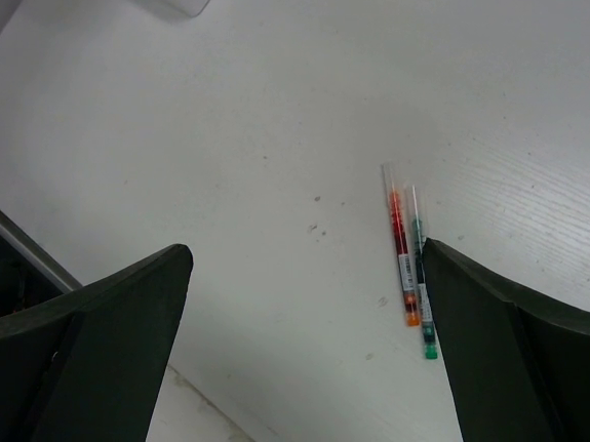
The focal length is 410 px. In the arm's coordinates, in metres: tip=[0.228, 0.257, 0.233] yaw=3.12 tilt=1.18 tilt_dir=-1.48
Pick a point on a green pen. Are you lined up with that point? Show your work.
Green pen: pixel (415, 210)
Spot straight below the gripper: (382, 290)
Offset right in the picture ≈ 0.032 m
Offset up in the picture ≈ 0.066 m
Picture right, in the arm's axes = (cos(yaw), sin(yaw)) = (cos(3.12), sin(3.12)) = (-1.000, 0.022)
Picture up, in the arm's axes = (-sin(yaw), cos(yaw)) = (-0.022, -1.000)
Move = offset right × picture right + offset up × picture up = 0.032 × (-1.000, 0.022) + 0.066 × (-0.022, -1.000) = (-0.033, -0.065) m
New position = tip + move = (0.228, 0.257) + (-0.033, -0.065) = (0.195, 0.192) m
Length of the move = √((-0.033)² + (-0.065)²) = 0.073 m
Lined up (within 0.02 m)? 0.073 ≥ 0.02, so no
